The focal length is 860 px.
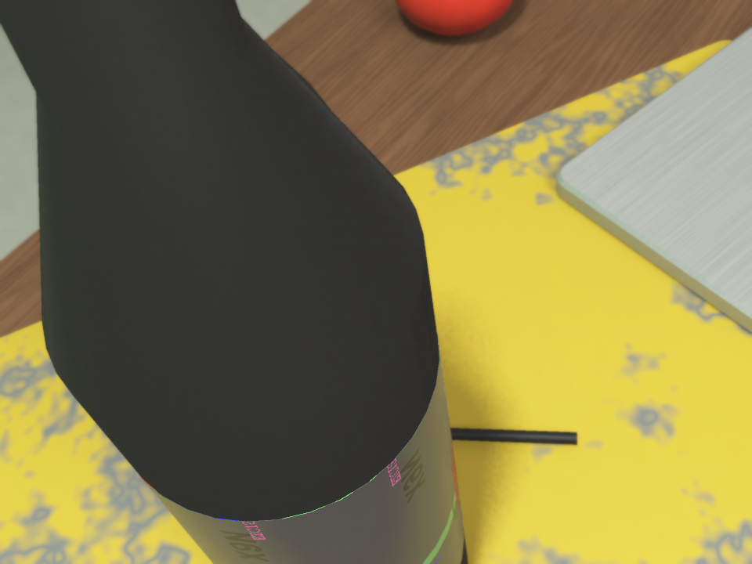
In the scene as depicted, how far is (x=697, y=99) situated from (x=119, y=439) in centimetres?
35.5

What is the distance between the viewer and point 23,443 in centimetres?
36.8

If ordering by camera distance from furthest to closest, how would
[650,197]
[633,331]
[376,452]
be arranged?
[650,197], [633,331], [376,452]

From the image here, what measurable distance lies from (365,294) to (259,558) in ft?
0.261

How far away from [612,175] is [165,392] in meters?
0.304

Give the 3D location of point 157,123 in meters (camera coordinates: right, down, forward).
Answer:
(-0.030, -0.022, 0.118)

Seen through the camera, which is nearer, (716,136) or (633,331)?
(633,331)

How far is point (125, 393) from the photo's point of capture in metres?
0.144

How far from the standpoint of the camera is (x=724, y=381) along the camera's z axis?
0.342 m

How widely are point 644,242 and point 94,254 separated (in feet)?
0.963

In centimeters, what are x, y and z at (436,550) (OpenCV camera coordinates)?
(1.7, 7.3, 23.4)

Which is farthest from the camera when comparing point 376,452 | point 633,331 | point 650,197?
point 650,197

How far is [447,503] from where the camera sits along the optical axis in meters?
0.229

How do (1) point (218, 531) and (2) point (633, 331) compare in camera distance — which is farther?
(2) point (633, 331)

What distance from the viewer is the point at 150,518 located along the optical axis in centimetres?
34.0

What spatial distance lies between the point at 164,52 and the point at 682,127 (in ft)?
1.150

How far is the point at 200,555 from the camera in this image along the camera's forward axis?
328 millimetres

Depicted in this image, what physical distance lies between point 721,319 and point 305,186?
0.276m

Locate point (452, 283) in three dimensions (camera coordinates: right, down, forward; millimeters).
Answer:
(35, 1, 389)

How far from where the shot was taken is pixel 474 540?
317 millimetres

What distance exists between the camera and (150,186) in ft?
0.400

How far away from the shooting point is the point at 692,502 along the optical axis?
0.315 m

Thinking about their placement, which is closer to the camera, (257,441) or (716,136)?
(257,441)
